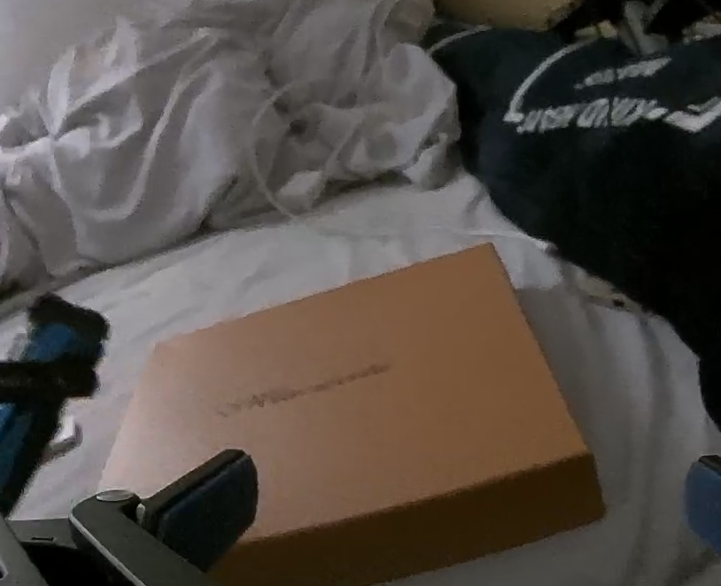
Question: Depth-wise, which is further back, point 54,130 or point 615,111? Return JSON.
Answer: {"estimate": "point 54,130"}

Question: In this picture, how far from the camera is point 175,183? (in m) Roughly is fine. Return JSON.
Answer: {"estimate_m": 0.95}

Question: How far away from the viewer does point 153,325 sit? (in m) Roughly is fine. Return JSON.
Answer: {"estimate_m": 0.72}

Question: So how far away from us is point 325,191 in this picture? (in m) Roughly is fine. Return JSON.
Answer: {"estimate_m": 0.94}

